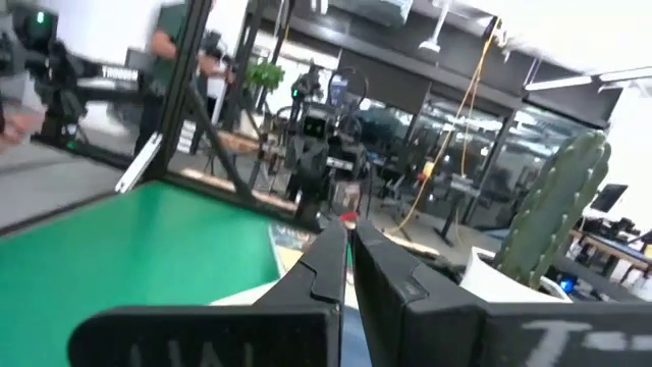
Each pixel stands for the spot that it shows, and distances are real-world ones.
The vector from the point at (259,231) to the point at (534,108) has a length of 15ft.
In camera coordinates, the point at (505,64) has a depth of 13ft.
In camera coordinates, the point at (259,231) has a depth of 2ft.
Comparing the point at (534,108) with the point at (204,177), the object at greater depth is the point at (534,108).
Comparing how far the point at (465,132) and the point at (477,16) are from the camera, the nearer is the point at (477,16).
